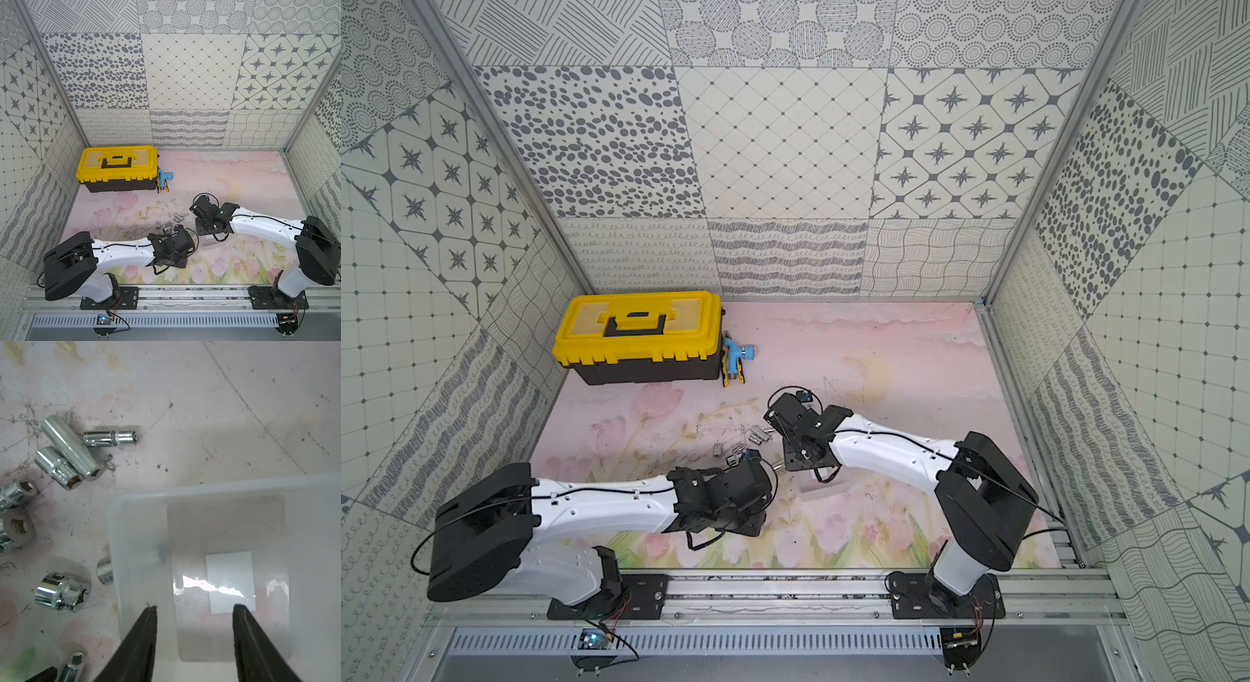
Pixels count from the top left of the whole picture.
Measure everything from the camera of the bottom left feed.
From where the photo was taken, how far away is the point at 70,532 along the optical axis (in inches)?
6.71

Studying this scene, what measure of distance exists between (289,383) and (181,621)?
18.9 centimetres

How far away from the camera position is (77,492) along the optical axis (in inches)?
6.51

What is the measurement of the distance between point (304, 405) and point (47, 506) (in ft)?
0.70

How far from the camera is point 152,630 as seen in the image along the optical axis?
0.09 m

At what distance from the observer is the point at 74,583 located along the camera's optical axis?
0.525 ft

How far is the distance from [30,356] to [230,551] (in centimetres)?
21.0

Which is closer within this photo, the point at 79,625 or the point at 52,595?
the point at 52,595

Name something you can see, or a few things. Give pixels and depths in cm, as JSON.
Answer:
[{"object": "storage box", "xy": [248, 482], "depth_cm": 13.8}, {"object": "white label", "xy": [229, 580], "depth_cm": 14.9}]

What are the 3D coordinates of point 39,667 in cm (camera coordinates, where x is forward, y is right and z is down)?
(19.2, -11.7, 13.2)

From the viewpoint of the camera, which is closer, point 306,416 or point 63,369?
point 306,416

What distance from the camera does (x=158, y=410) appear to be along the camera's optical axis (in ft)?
0.48

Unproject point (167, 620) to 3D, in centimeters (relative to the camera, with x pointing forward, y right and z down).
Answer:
(16.3, -0.2, 8.5)

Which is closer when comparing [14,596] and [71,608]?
[71,608]

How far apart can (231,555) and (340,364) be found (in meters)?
0.15

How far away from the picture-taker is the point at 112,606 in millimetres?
171

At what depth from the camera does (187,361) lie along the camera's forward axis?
137 mm

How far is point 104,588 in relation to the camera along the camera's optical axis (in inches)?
6.72
